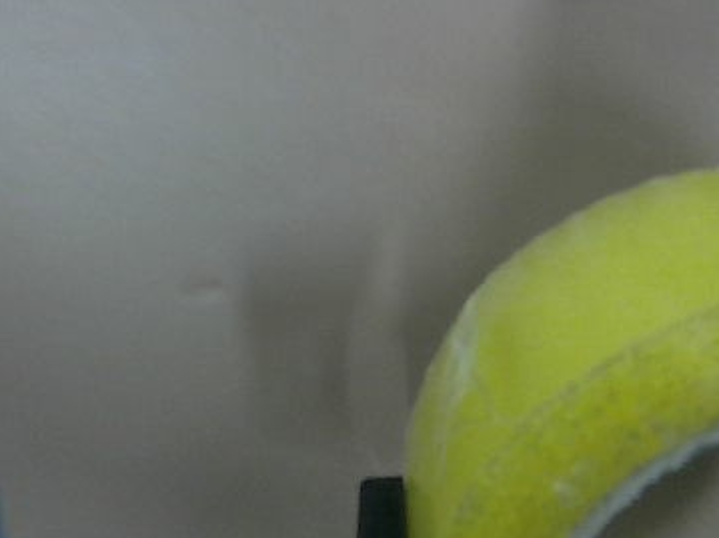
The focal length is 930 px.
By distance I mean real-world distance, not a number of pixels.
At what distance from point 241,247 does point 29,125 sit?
43mm

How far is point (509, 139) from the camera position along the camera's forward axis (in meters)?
0.176

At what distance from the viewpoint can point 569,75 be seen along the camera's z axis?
17.3 cm

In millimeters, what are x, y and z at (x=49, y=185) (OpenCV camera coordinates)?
(-57, -15, 173)

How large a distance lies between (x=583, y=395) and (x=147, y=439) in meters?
0.107

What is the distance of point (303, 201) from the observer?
17.7 centimetres

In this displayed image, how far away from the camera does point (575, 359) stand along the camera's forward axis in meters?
0.113

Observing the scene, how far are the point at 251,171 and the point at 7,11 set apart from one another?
0.163ft

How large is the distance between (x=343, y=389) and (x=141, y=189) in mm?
55

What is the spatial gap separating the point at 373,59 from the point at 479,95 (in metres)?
0.021

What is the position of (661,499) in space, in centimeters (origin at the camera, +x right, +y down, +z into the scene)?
(6.6, 5.0, 19.7)

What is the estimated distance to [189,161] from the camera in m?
0.174

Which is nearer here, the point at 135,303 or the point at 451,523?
the point at 451,523

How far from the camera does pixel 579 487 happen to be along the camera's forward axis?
11.2cm

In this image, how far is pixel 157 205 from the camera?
0.175 meters

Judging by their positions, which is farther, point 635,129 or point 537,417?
point 635,129

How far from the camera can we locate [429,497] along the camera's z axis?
0.413 ft

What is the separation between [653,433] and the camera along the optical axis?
0.360ft

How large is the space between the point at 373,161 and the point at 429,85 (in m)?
0.017

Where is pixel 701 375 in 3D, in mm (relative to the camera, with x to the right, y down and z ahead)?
(40, 12, 108)
